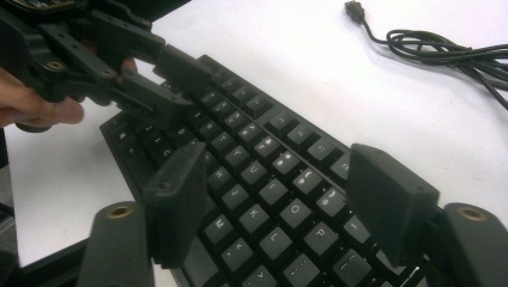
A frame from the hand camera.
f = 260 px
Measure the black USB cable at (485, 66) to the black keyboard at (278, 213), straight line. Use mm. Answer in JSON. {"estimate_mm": 187}
